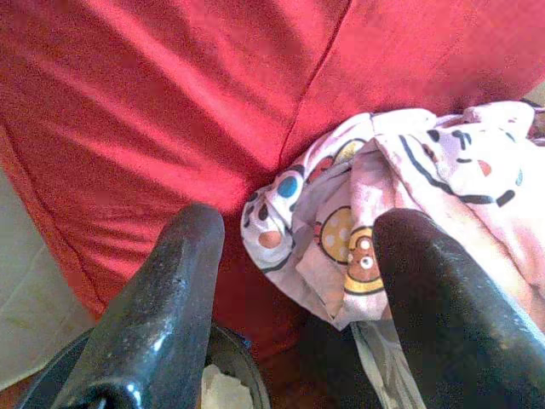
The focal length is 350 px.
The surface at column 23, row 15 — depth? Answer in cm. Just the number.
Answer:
19.3
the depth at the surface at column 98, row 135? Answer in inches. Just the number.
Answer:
10.6
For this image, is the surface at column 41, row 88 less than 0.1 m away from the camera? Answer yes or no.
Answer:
no
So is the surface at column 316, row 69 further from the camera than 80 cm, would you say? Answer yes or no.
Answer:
no
